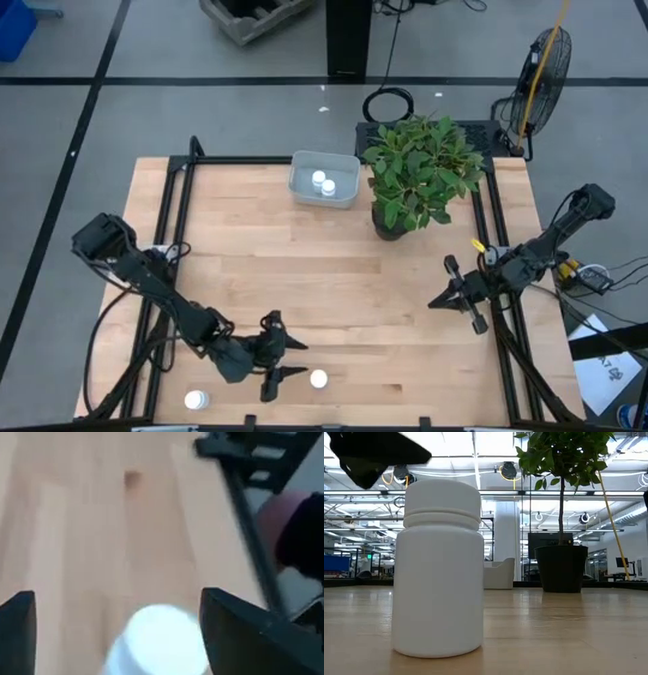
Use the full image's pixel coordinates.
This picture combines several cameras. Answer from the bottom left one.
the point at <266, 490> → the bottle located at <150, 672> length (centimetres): 59.2
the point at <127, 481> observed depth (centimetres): 34.5
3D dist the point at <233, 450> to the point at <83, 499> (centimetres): 16.8
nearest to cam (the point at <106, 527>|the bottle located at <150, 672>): bottle located at <150, 672>
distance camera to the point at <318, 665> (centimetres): 7.2
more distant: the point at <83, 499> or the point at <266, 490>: point at <266, 490>
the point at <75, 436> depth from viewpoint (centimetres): 36.5
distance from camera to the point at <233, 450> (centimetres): 41.2
